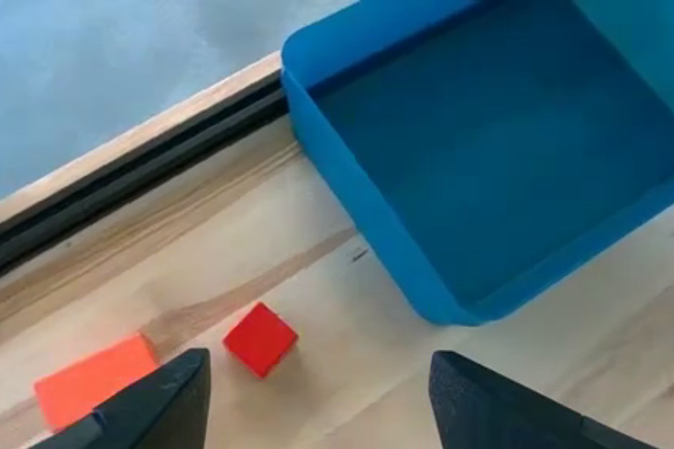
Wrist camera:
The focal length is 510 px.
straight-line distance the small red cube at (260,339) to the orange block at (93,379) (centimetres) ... 9
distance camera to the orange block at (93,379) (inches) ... 10
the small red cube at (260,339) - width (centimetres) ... 3
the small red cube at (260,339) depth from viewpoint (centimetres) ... 27
